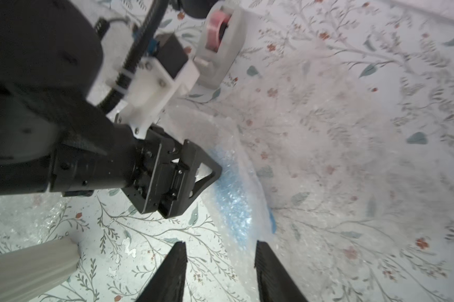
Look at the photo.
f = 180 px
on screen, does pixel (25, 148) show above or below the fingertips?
above
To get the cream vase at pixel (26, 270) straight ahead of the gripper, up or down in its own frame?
down
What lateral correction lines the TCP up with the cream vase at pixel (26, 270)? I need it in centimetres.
left by 23
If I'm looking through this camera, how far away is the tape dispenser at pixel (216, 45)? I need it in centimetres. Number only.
28
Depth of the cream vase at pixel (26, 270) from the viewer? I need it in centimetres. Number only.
21
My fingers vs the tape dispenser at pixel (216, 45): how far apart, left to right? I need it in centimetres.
left by 1
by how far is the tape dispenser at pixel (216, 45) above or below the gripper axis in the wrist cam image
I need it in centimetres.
up by 11
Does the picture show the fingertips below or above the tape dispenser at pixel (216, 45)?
below
